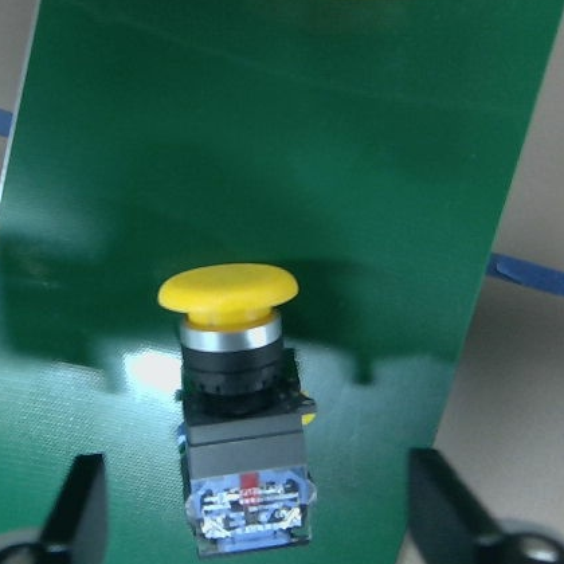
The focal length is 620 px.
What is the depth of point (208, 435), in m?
0.16
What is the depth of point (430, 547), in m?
0.14
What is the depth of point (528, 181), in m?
0.26
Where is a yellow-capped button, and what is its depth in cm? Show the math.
Position in the image: (220, 297)
Edges: (159, 296), (293, 296)
Span in the image = 293 - 159 = 134 px
Physical span ≈ 3.7 cm
Distance = focal length * physical span / span in the image = 620 * 3.7 / 134 = 17.1 cm
